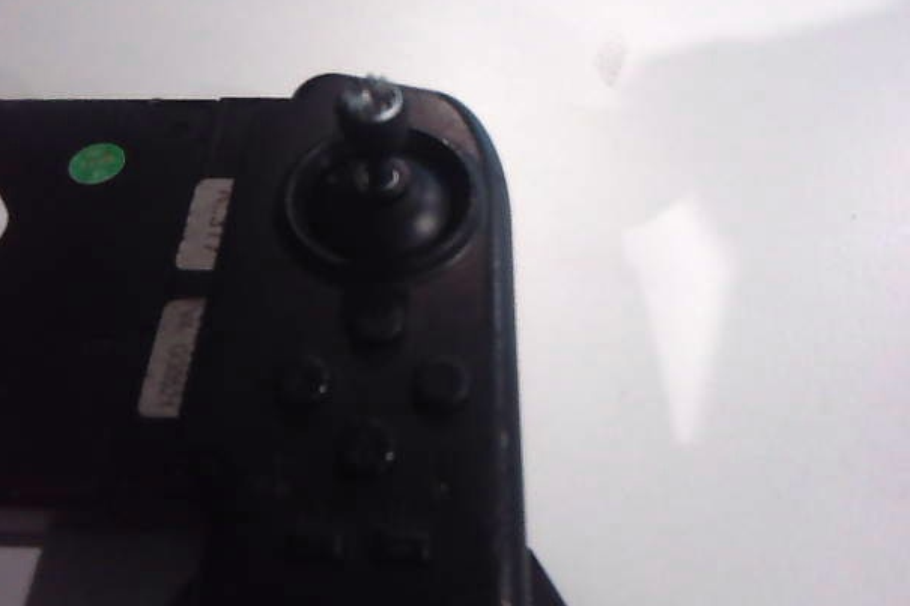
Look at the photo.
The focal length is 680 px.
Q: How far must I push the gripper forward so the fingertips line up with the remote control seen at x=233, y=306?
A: 1.9 centimeters
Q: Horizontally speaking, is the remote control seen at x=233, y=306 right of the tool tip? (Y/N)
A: N
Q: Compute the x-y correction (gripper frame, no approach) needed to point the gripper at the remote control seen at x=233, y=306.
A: left 2.0 centimeters, then up 2.9 centimeters
